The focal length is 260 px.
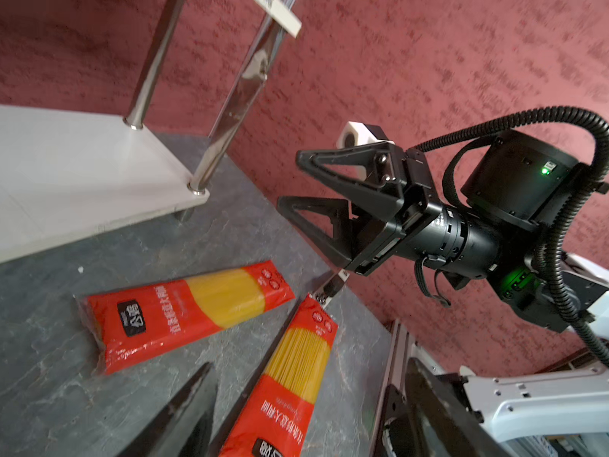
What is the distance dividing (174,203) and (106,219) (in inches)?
3.79

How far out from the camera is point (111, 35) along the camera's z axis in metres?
0.444

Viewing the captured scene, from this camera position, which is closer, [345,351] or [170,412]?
[170,412]

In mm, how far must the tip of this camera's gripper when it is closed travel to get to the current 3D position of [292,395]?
290

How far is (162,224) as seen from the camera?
0.439 m

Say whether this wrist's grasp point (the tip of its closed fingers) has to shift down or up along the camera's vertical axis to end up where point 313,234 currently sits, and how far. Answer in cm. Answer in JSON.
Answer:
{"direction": "up", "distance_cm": 4.5}

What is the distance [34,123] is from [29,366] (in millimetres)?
276

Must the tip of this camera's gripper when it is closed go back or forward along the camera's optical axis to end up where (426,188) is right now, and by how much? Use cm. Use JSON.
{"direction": "forward", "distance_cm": 8.5}

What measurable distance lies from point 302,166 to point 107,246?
326 millimetres

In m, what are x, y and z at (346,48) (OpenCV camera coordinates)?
(0.101, -0.404, 0.610)

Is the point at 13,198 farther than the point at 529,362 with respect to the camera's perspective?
No

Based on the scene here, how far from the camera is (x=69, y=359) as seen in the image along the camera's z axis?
25.9 cm

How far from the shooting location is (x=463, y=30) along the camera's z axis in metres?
0.510

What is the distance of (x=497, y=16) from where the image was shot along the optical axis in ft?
1.586

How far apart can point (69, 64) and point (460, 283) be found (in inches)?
25.48

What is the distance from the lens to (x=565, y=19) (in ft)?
1.464

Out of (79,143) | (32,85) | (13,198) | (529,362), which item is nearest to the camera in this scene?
(13,198)

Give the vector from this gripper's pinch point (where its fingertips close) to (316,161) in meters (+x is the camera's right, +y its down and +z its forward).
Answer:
(0.007, -0.096, 0.092)

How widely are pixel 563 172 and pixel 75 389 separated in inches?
17.51

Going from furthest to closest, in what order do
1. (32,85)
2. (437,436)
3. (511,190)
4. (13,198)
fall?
(32,85), (13,198), (511,190), (437,436)

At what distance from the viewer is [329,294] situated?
0.522 m

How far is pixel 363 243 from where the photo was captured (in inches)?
8.31

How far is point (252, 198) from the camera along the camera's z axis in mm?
671

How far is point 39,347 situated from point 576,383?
1.904 ft

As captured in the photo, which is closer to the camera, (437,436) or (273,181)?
(437,436)

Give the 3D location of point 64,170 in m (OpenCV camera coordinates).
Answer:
(-0.289, -0.066, 0.317)

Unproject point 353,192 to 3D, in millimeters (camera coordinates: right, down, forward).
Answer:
(34, -24, 179)
